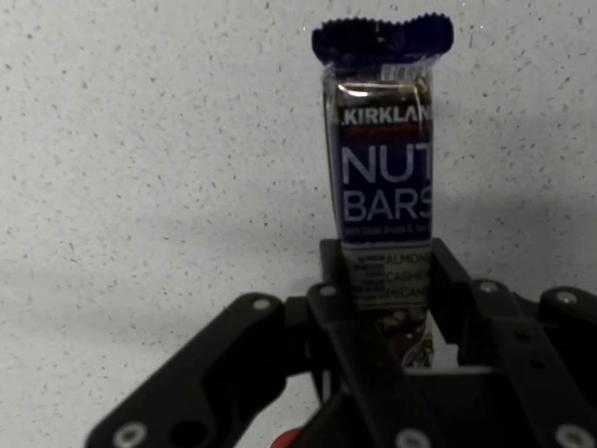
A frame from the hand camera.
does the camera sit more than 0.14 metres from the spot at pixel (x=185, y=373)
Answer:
nope
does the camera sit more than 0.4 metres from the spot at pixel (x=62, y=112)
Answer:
nope
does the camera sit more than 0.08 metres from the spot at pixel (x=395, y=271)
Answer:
yep
